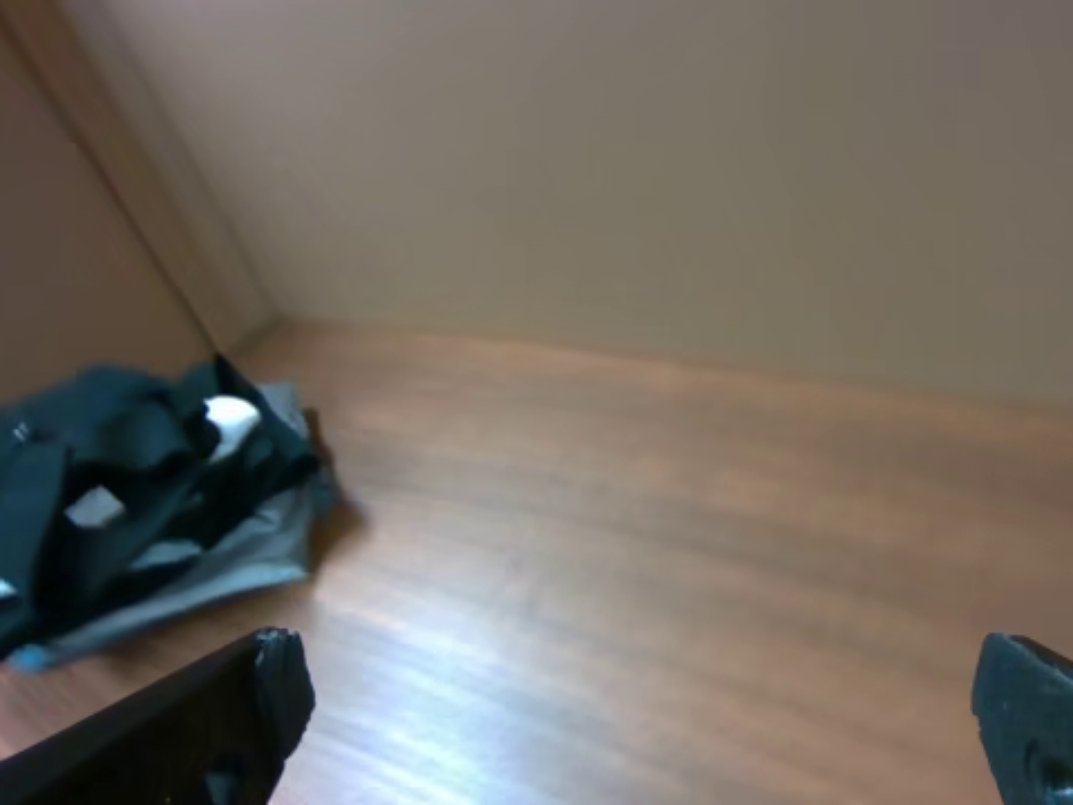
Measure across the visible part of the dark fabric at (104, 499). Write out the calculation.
Actual size: about 18.9 cm
Endpoints: (53, 388), (147, 591)
Apparent size = sqrt((147 - 53)^2 + (591 - 388)^2) = 224 px
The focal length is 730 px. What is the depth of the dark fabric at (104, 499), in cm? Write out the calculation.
Depth = focal length * actual size / apparent size = 730 * 18.9 / 224 = 61.6 cm
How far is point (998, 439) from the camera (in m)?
0.614
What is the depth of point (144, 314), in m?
0.909
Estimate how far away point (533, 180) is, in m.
0.700
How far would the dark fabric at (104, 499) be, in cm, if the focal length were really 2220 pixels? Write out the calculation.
Depth = focal length * actual size / apparent size = 2220 * 18.9 / 224 = 187.3 cm
